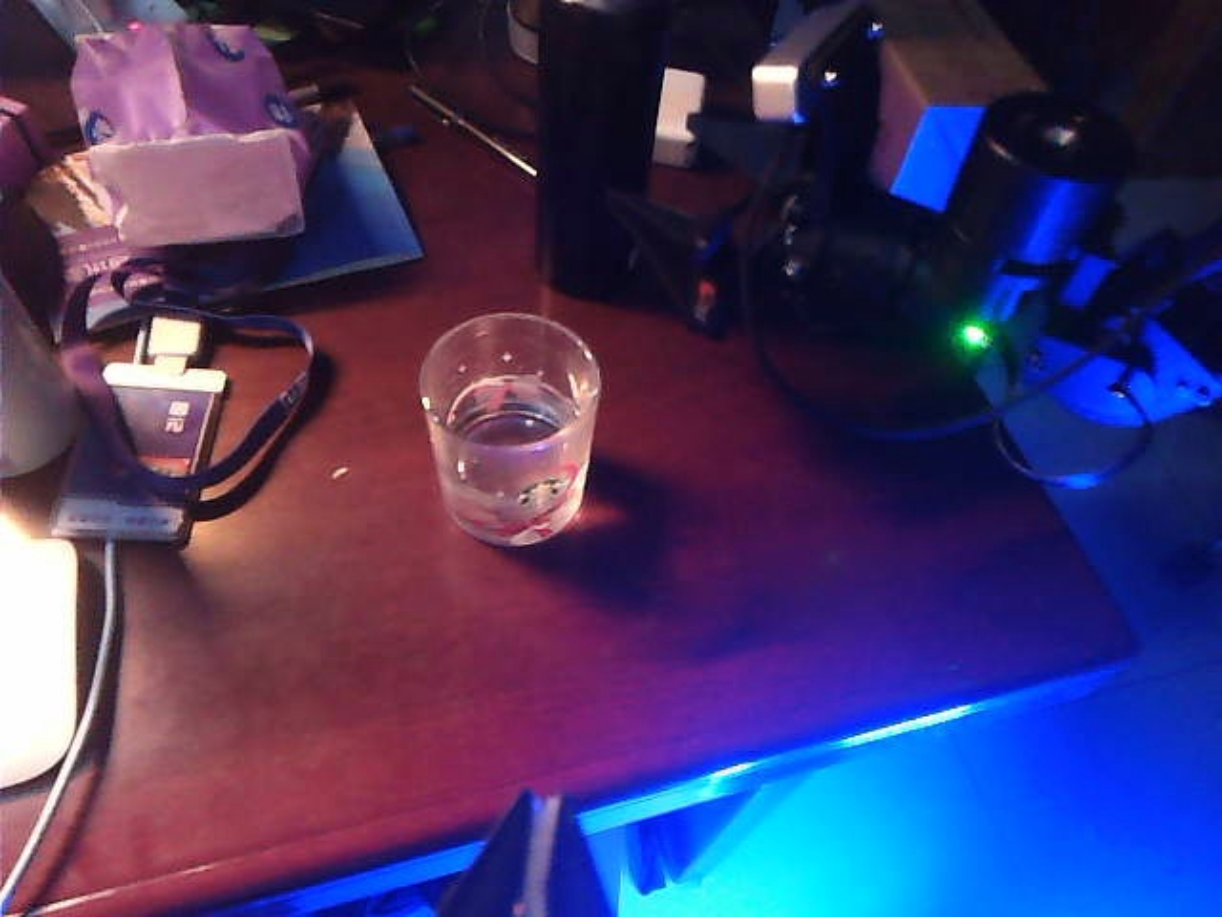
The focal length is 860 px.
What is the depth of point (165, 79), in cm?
49.6
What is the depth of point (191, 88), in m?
0.495
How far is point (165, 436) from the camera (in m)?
0.441
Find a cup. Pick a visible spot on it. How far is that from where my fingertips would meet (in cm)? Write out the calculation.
Where the fingertips would meet: at (542, 808), depth: about 9.5 cm
Cup: at (510, 383), depth: about 42.0 cm
Ahead = object depth - fingertip depth = 42.0 - 9.5 = 32.5 cm
Right of the fingertips: about -4.7 cm
Down from the fingertips: about -7.6 cm
Total distance = sqrt(ahead^2 + right^2 + down^2) = sqrt(32.5^2 + (-4.7)^2 + (-7.6)^2) = 33.7 cm
